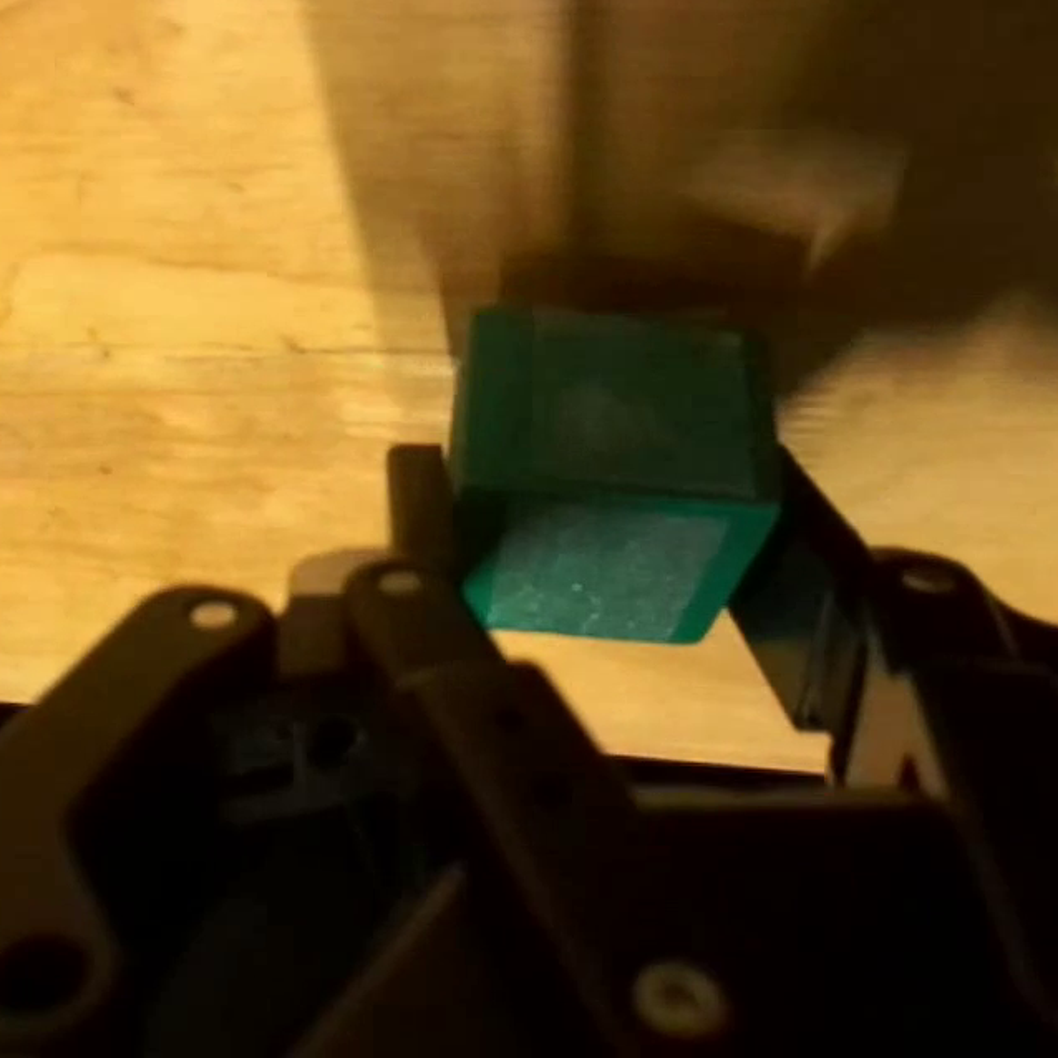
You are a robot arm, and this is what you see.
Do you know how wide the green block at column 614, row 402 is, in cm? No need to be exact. 4 centimetres
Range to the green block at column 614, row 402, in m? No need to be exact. 0.15 metres
